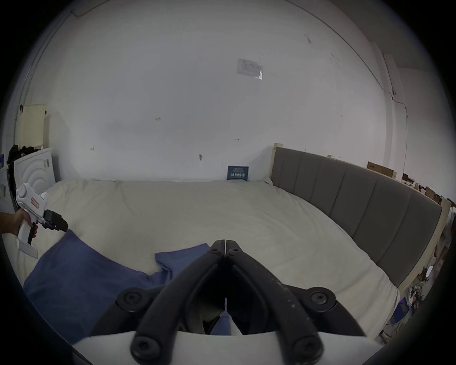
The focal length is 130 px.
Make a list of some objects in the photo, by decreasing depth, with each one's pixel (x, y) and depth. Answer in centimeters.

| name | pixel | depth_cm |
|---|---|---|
| blue box | [234, 172] | 110.3 |
| beige bed sheet | [127, 223] | 41.2 |

